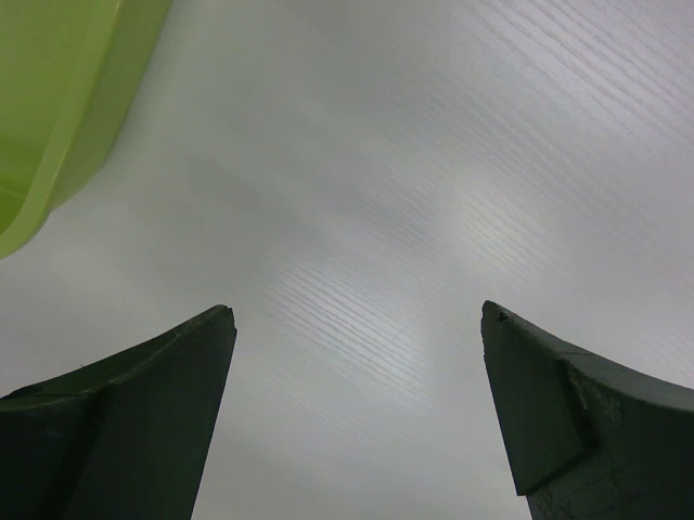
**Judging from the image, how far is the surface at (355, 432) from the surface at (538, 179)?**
About 20.8 centimeters.

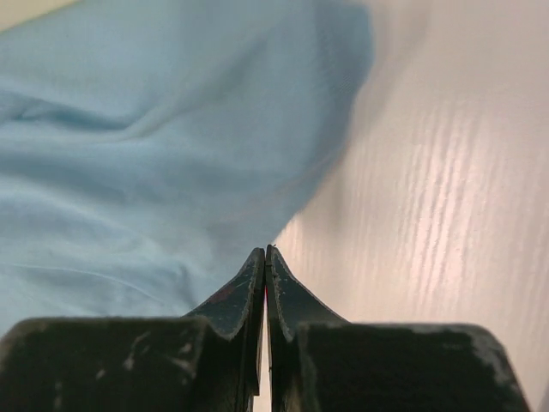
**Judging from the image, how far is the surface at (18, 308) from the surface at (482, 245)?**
About 31.1 centimeters.

